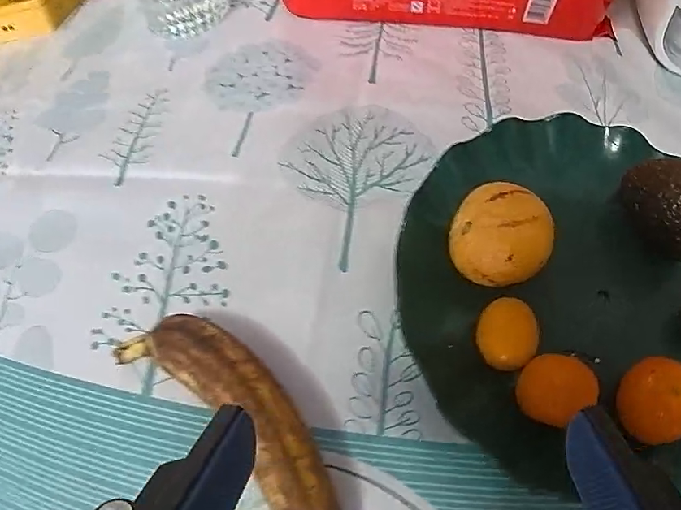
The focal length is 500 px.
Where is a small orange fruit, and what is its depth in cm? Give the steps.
Location: (508, 333)
Endpoints: (507, 297), (507, 371)
Apparent size = 371 − 297 = 74 px
True size ≈ 3.7 cm
Depth = focal length × true size ÷ apparent size = 500 × 3.7 ÷ 74 = 25.0 cm
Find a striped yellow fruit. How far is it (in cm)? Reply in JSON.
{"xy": [500, 234], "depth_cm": 23.7}
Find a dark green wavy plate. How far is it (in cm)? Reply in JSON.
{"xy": [604, 254], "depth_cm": 28.7}
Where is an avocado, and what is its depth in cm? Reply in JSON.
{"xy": [674, 209], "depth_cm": 25.7}
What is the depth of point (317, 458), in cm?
21.1
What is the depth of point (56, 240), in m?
0.275
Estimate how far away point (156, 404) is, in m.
0.239
